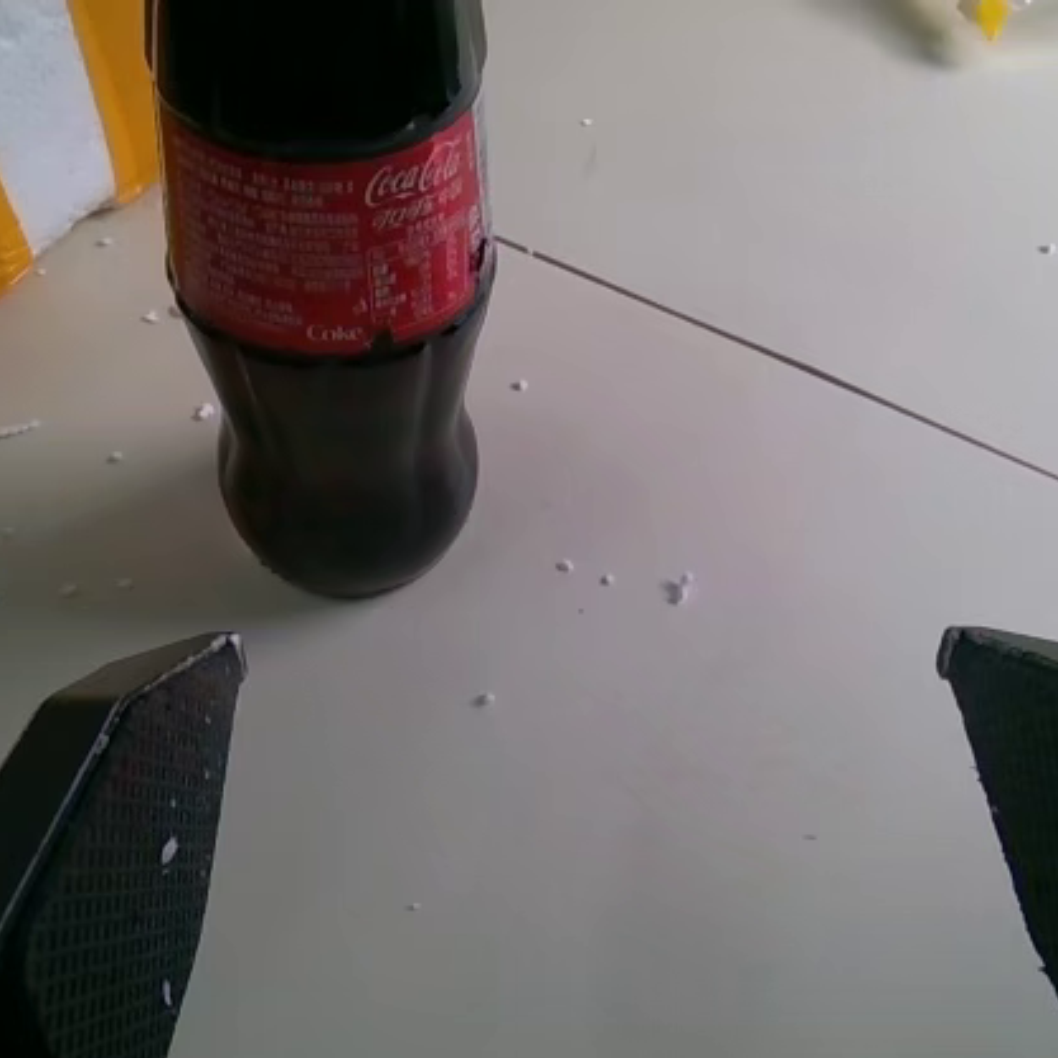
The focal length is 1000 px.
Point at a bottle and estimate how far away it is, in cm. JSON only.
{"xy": [320, 125], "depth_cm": 13.2}
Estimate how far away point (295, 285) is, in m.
0.15
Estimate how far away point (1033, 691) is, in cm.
8.6
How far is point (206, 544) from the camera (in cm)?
23.0
